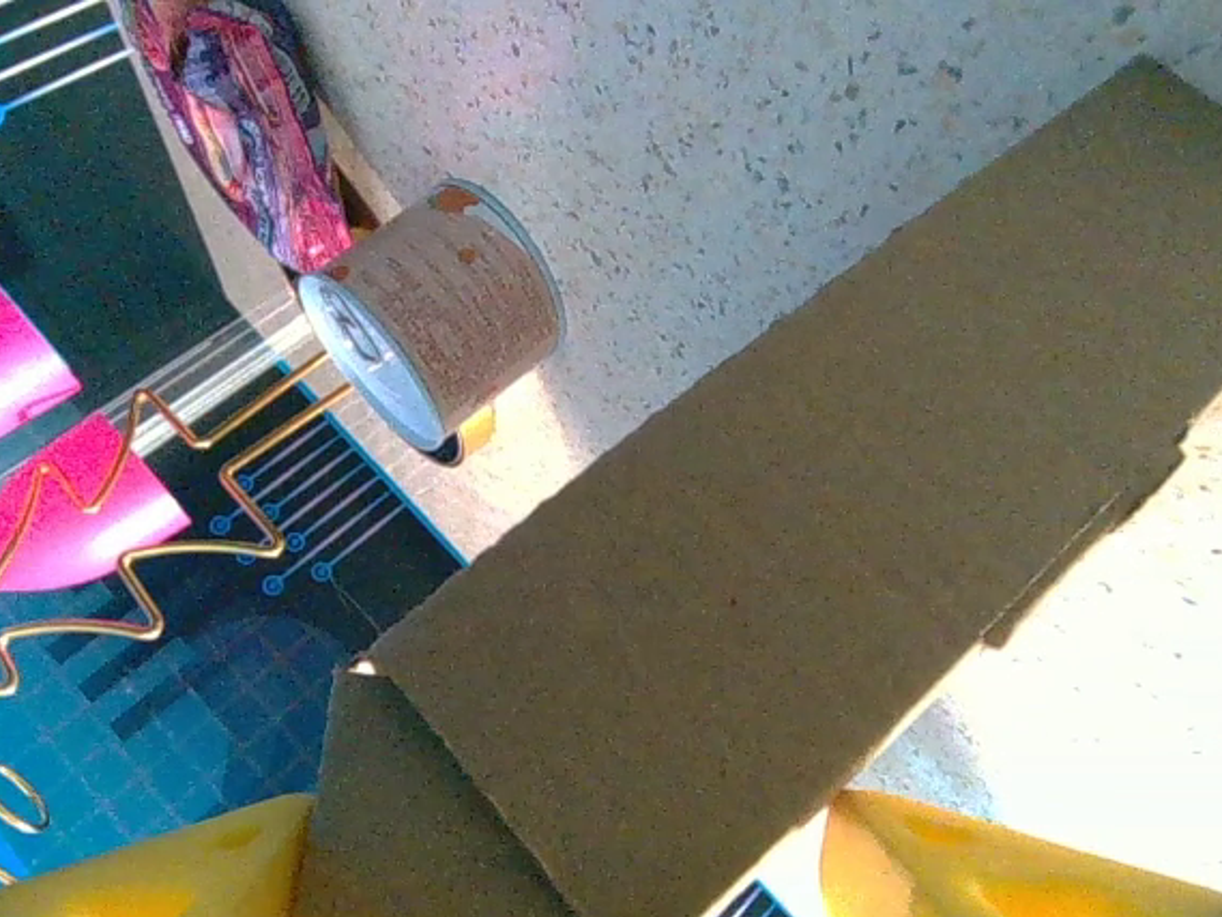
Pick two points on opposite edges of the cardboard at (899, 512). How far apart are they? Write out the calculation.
Physical size ≈ 4.3 cm
Edges: (758, 341), (997, 630)
Size in the image = √((997 - 758)² + (630 - 341)²) = 375 px
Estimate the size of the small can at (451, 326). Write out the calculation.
Physical size ≈ 6.7 cm
Edges: (380, 228), (499, 392)
Size in the image = √((499 - 380)² + (392 - 228)²) = 203 px
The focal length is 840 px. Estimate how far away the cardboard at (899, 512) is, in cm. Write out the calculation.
Depth = focal length × physical size / size in the image = 840 × 4.3 / 375 = 9.6 cm
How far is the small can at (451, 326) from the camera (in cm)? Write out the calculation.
Depth = focal length × physical size / size in the image = 840 × 6.7 / 203 = 27.7 cm
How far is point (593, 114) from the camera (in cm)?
22.0
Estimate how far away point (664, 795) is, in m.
0.082
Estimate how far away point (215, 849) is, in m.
0.077
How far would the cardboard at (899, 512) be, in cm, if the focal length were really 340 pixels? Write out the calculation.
Depth = focal length × physical size / size in the image = 340 × 4.3 / 375 = 3.9 cm
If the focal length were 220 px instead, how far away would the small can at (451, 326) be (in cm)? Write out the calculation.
Depth = focal length × physical size / size in the image = 220 × 6.7 / 203 = 7.3 cm
